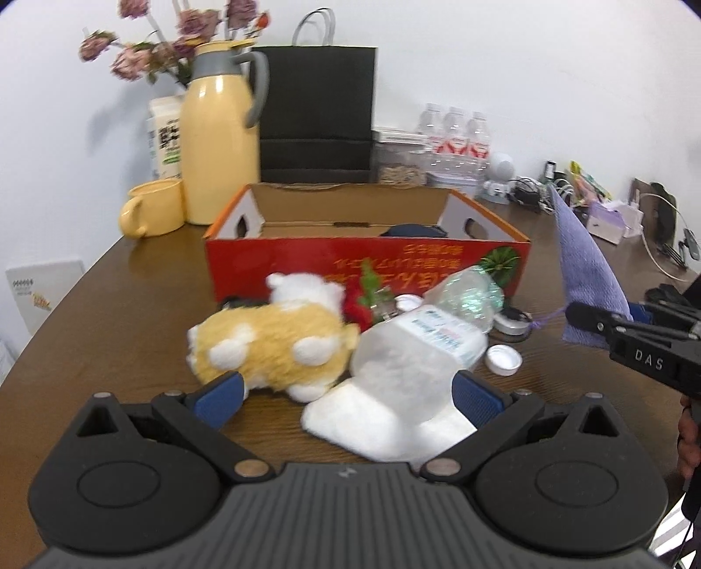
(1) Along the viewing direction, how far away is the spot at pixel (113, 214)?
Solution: 68.8 cm.
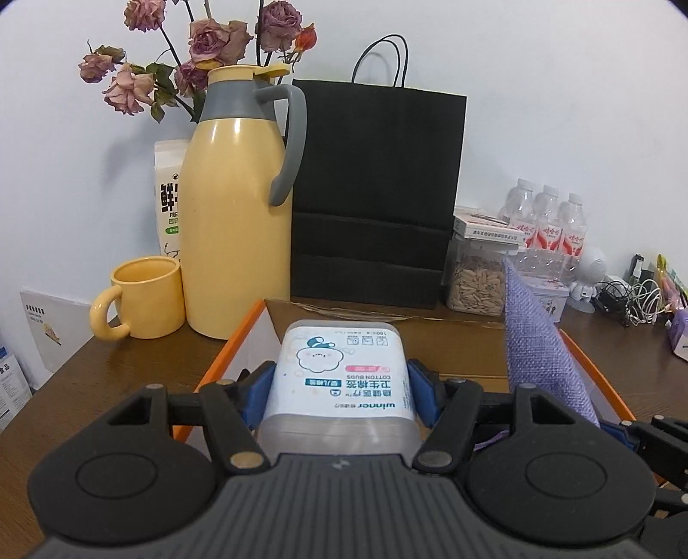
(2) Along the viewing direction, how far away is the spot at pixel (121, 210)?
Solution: 57.1 cm.
